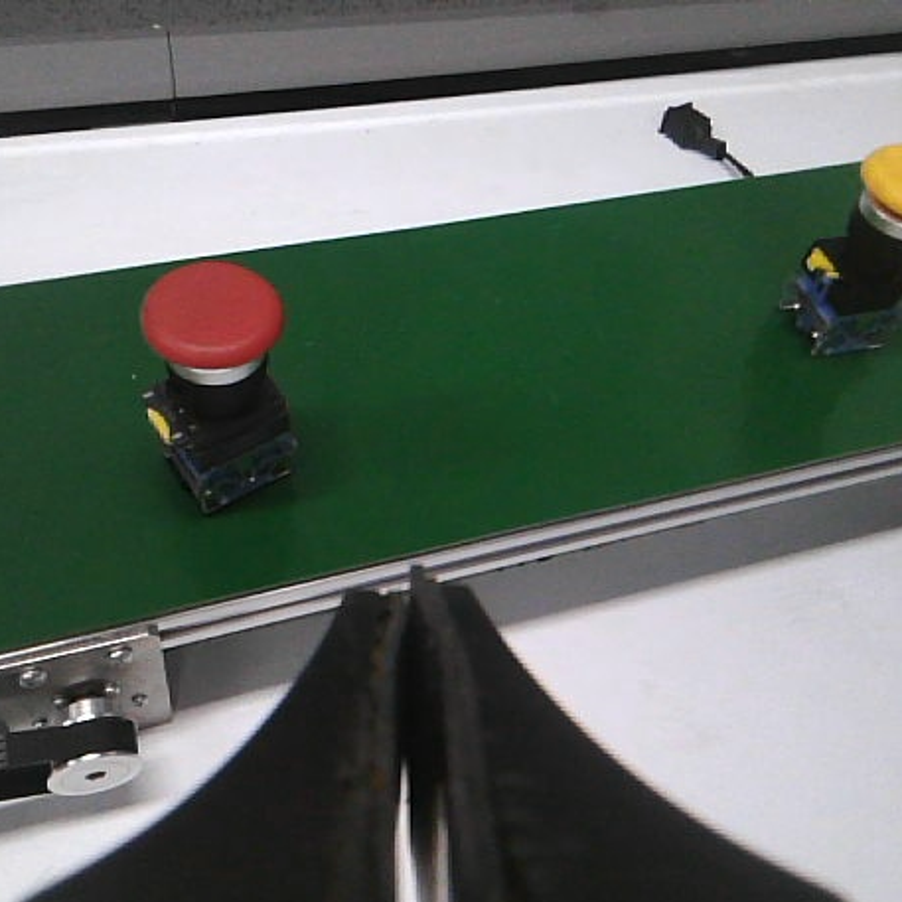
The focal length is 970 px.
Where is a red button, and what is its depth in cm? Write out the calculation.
Location: (210, 314)
Edges: (143, 314), (283, 314)
Size in the image = 283 - 143 = 140 px
Real size ≈ 3.7 cm
Distance from the camera = focal length * real size / size in the image = 970 * 3.7 / 140 = 25.6 cm
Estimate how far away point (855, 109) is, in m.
0.606
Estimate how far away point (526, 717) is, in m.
0.086
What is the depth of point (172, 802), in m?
0.322
